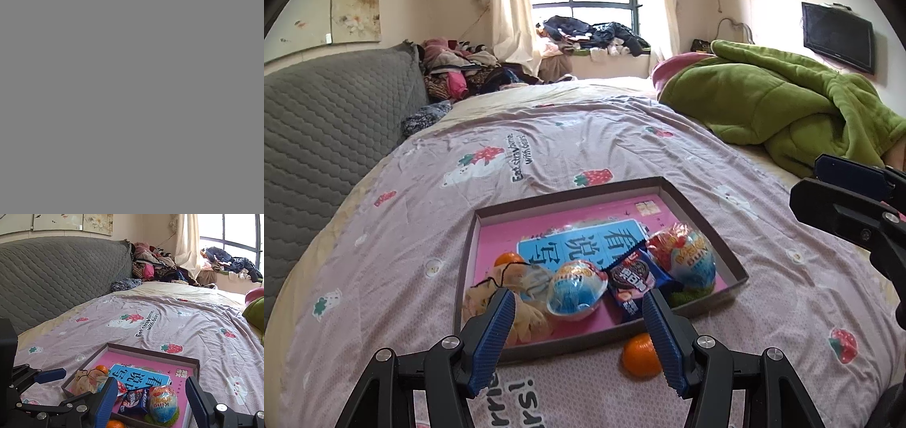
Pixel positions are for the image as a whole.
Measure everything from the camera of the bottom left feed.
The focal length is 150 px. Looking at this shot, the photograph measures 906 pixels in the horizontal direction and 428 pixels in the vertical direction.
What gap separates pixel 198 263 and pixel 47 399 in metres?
2.651

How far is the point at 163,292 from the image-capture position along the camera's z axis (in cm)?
124.8

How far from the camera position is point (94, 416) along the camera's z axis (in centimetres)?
6.6

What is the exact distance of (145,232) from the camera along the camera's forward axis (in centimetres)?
252.0

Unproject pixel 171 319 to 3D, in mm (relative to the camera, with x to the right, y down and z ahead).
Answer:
(187, -10, 668)

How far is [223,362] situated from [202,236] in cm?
338.6

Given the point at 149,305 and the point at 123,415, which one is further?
the point at 149,305

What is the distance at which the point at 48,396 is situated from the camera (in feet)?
0.985

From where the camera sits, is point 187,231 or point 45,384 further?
point 187,231

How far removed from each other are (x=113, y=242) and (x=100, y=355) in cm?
160.3

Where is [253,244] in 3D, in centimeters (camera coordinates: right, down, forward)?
(262.5, -195.0, 208.5)

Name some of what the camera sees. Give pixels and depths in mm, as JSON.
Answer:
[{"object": "blue biscuit packet", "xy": [134, 401], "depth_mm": 249}, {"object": "grey quilted headboard", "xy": [36, 276], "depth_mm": 739}, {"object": "shallow brown box", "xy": [191, 360], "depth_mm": 368}]

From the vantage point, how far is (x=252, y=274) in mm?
1928

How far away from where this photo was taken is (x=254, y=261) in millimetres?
2231

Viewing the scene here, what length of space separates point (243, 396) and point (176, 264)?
91.05 inches

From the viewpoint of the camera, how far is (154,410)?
0.215 meters

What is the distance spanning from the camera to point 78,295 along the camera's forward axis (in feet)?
3.571

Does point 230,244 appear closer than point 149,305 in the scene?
No
